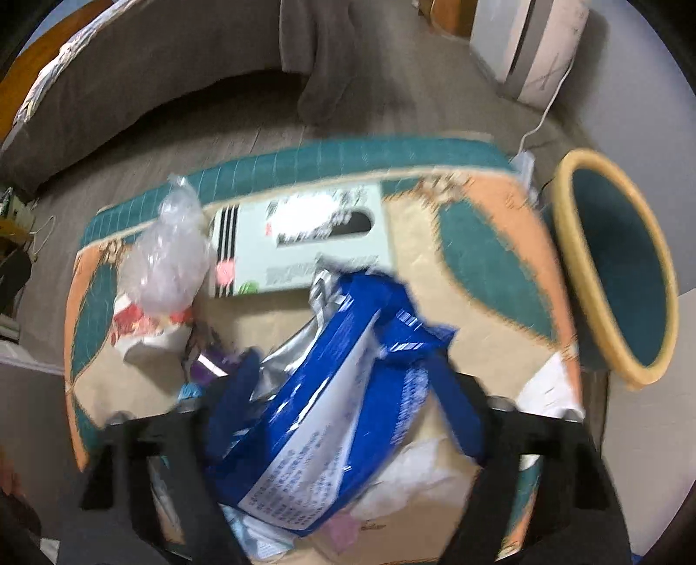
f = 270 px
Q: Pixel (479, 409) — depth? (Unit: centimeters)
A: Depth: 7.0 cm.
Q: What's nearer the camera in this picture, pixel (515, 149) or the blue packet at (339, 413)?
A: The blue packet at (339, 413) is closest.
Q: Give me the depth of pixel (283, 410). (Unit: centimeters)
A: Approximately 9.9 cm.
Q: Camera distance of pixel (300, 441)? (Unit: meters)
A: I'd estimate 0.093 m.
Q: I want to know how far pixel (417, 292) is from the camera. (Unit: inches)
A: The camera is 6.9 in from pixel (417, 292).
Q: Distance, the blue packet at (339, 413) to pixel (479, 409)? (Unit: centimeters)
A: 6.1 cm
